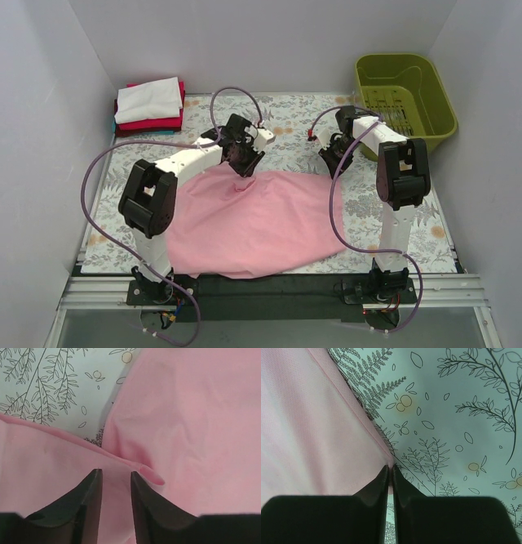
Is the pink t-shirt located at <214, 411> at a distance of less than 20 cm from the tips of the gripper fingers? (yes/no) Yes
